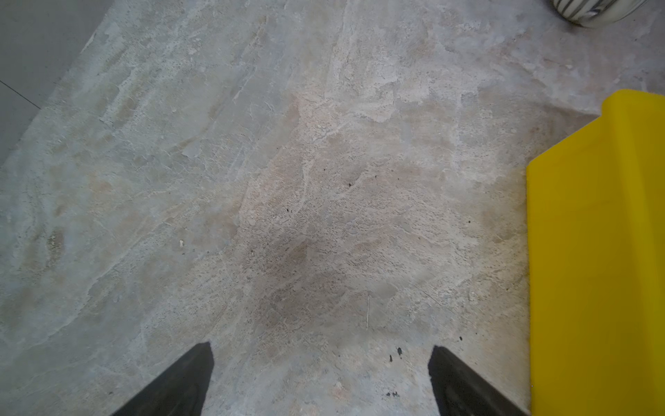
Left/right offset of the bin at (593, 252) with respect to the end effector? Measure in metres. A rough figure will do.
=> About 0.17 metres to the right, I think.
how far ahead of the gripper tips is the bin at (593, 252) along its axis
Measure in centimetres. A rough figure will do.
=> 6 centimetres or so.
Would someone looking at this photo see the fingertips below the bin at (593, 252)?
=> Yes.
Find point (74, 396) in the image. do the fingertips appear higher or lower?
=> In the image, the fingertips appear higher than point (74, 396).
